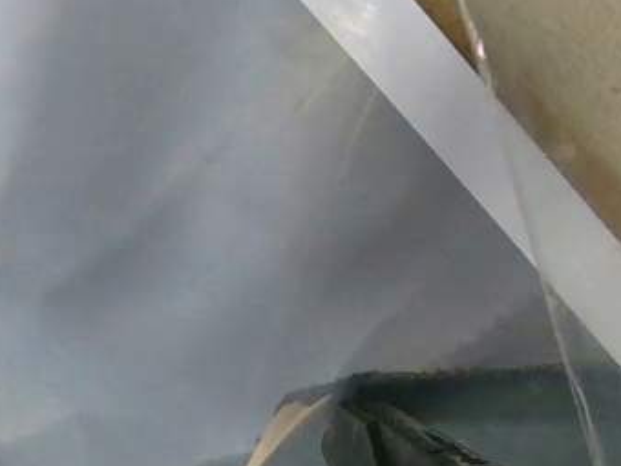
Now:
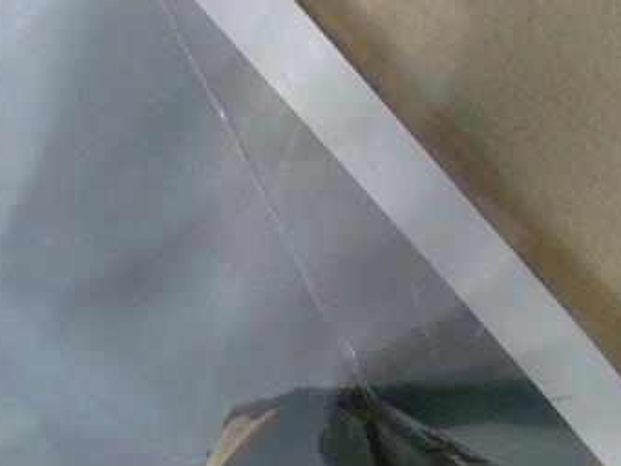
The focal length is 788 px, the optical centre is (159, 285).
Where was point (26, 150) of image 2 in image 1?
[65, 126]
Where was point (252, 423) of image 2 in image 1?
[306, 409]
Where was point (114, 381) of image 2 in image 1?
[156, 367]
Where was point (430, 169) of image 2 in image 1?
[516, 136]
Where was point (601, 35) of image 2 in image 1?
out of view
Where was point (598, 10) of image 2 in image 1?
out of view
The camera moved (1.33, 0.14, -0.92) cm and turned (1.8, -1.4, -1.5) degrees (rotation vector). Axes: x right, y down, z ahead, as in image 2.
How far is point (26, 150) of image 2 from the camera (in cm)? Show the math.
Match in image 1: (65, 126)
Lens distortion: small
Without the rotation = (65, 126) rotated by (-1.8, 1.4, 1.5) degrees = (89, 150)
Parallax in x = 89 − 26 = 63 px
Pixels from centre = 89 − 159 = -70 px
Depth = (focal length × move right − pixels from centre × move ahead) ÷ parallax = (788 × 1.33 − (-70) × (-0.92)) ÷ 63 = (1048.04 − 64.4) ÷ 63 = 983.64 ÷ 63 = 15.6 cm
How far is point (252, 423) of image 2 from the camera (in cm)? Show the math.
Match in image 1: (306, 409)
Lens distortion: small
Without the rotation = (306, 409) rotated by (-1.8, 1.4, 1.5) degrees = (323, 439)
Parallax in x = 323 − 252 = 71 px
Pixels from centre = 323 − 159 = 164 px
Depth = (focal length × move right − pixels from centre × move ahead) ÷ parallax = (788 × 1.33 − 164 × (-0.92)) ÷ 71 = (1048.04 − (-150.88)) ÷ 71 = 1198.92 ÷ 71 = 16.9 cm
